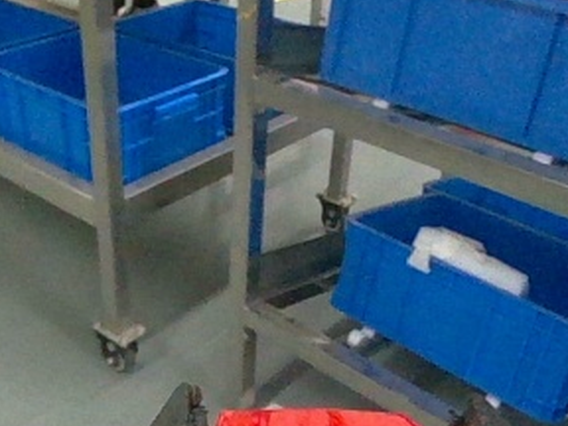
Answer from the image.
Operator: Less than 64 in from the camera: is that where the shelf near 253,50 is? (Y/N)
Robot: Y.
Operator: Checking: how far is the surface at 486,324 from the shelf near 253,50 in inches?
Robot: 21.1 in.
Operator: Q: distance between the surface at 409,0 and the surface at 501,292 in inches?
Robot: 17.4 in.
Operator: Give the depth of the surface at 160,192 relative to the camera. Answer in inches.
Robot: 59.9 in.
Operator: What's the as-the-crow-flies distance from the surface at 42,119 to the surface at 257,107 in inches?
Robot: 21.5 in.
